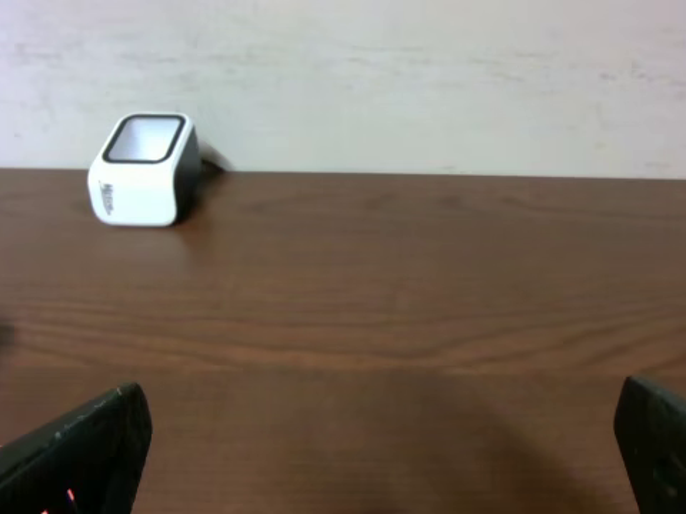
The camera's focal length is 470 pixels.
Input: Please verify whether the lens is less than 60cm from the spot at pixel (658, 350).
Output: yes
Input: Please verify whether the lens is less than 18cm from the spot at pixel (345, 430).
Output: no
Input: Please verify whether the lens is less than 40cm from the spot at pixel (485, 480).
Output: yes
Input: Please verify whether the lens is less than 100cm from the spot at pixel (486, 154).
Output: yes
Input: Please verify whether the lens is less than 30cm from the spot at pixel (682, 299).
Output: no
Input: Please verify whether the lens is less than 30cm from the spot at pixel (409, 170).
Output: no
